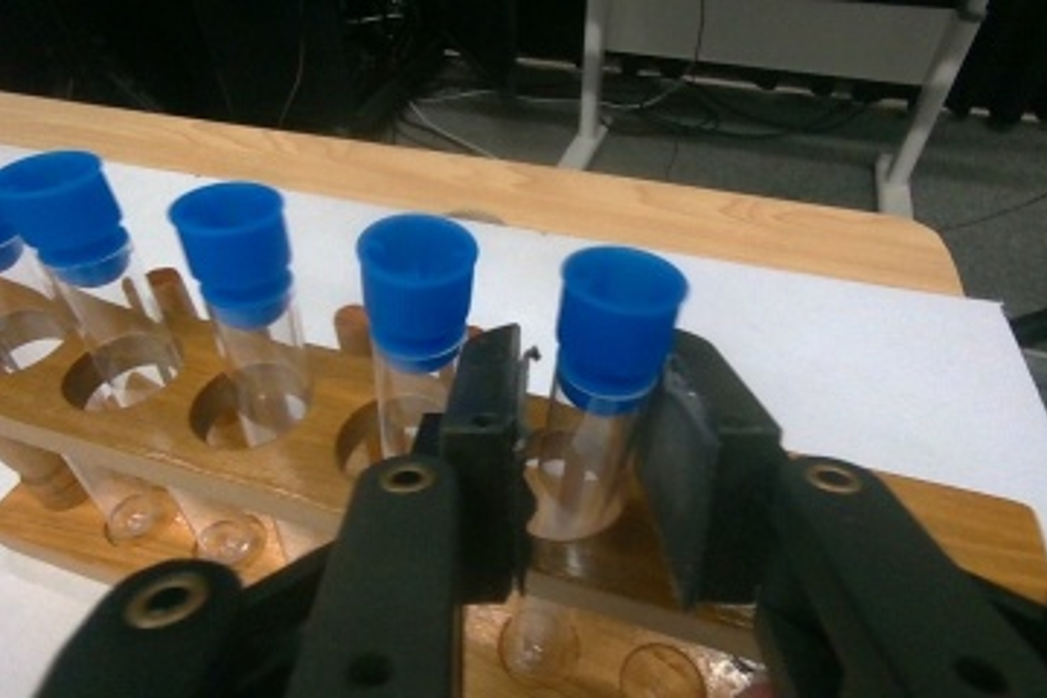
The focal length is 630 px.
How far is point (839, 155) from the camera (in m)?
1.65
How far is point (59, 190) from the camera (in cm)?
9.9
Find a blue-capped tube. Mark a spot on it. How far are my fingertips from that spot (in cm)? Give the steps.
Where the fingertips would meet: pixel (569, 396), depth ≈ 11.2 cm
Blue-capped tube: pixel (414, 248), depth ≈ 8.7 cm
Forward = object depth − fingertip depth = 8.7 − 11.2 = -2.5 cm
Right of the fingertips ≈ -2.3 cm
Down from the fingertips ≈ -2.2 cm
Distance = √(forward² + right² + down²) = √((-2.5)² + (-2.3)² + (-2.2)²) = 4.0 cm
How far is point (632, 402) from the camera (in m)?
0.08
